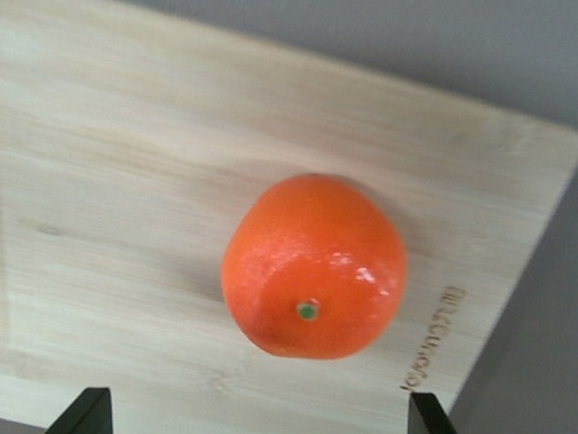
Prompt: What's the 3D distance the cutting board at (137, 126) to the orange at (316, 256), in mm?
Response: 99 mm

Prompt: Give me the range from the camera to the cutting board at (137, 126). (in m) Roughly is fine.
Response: 0.22 m

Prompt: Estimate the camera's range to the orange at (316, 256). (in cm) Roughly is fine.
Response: 18 cm

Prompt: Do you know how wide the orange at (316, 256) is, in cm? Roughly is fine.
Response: 7 cm

